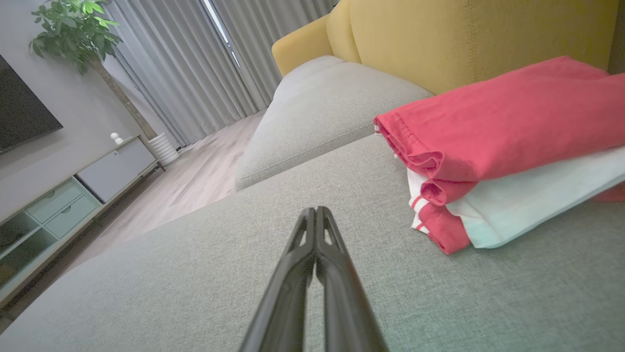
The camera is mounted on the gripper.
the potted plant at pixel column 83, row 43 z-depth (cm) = 236
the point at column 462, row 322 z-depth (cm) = 13
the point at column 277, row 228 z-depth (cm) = 27
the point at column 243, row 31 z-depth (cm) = 306
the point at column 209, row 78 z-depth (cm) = 333
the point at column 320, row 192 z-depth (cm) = 29
